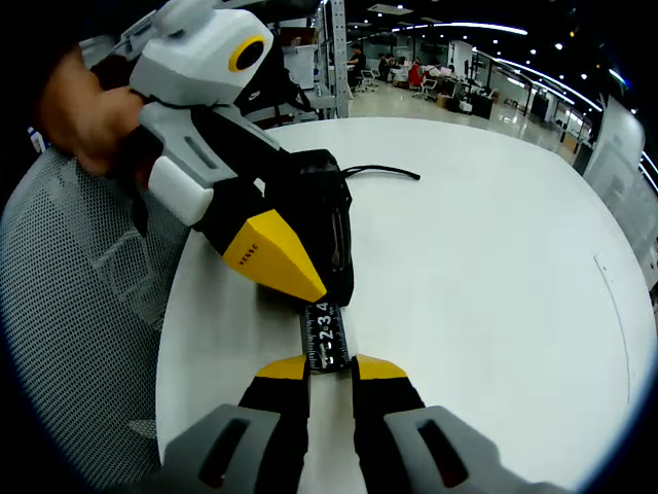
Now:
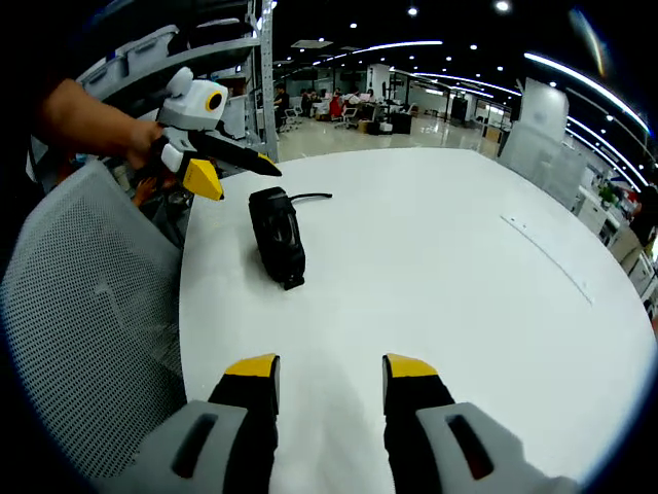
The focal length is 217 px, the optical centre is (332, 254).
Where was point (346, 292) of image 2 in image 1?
[402, 355]
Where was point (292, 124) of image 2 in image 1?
[368, 85]
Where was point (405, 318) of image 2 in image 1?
[467, 413]
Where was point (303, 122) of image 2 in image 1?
[380, 86]
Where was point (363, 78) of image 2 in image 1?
[444, 53]
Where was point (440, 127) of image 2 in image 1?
[519, 119]
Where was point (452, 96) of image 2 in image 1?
[534, 91]
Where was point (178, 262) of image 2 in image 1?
[184, 234]
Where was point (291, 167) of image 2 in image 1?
[359, 126]
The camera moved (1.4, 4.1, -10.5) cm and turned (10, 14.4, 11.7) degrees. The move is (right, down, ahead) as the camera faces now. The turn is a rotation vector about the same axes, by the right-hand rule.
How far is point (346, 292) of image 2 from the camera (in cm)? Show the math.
Same point in image 1: (402, 355)
Lens distortion: too large to triangulate
Estimated depth ≈ 23.0 cm
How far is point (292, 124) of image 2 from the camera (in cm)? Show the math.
Same point in image 1: (368, 85)
Lens distortion: too large to triangulate
Estimated depth ≈ 460.1 cm
